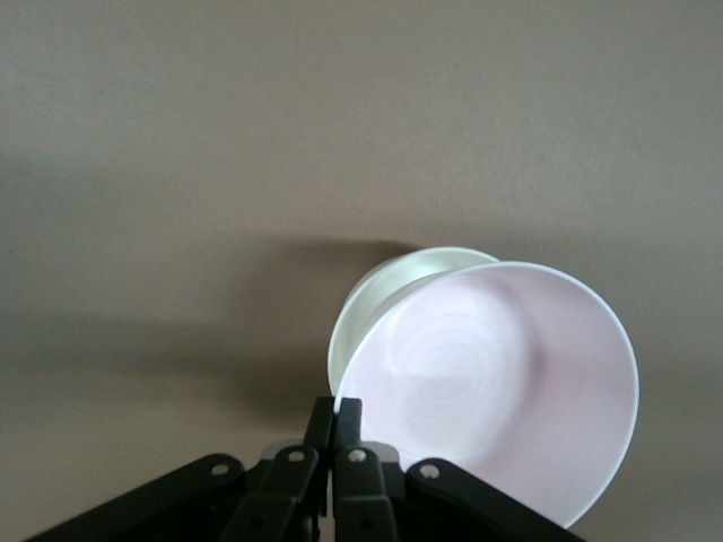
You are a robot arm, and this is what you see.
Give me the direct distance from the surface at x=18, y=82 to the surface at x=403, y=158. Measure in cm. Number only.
19.0
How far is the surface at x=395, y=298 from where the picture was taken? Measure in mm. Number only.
172
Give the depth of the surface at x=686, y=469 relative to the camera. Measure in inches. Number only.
12.9
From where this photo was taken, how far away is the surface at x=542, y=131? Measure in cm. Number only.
25.4
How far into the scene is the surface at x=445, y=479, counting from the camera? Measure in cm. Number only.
10.9
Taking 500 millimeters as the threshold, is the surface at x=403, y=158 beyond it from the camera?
No
